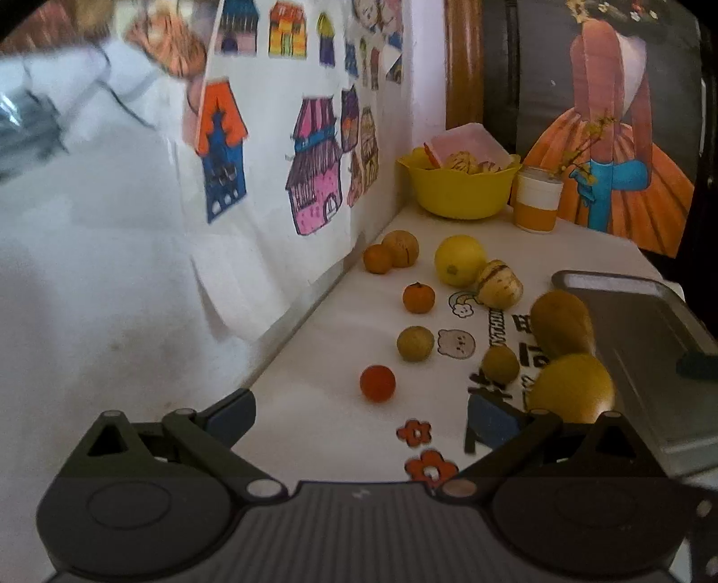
What gripper opening do I need for the small red fruit at pixel <377, 383> (cm)?
=> 2.4
How broad is the brownish-green round fruit at pixel <414, 343> (cm)?
=> 2.8
Does the orange-and-white cup or the yellow citrus sit farther from the camera?
=> orange-and-white cup
checking depth order, the tan round fruit at pixel <402, 248> or the small red fruit at pixel <377, 383> nearer the camera?
=> small red fruit
How far apart, point to point, are the tan round fruit at pixel <402, 248> and the cream striped fruit at pixel <498, 284> (cm)?
=> 12.6
Which sits in front relative to the camera, the brownish-green round fruit at pixel <414, 343> or the white table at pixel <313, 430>?
=> white table
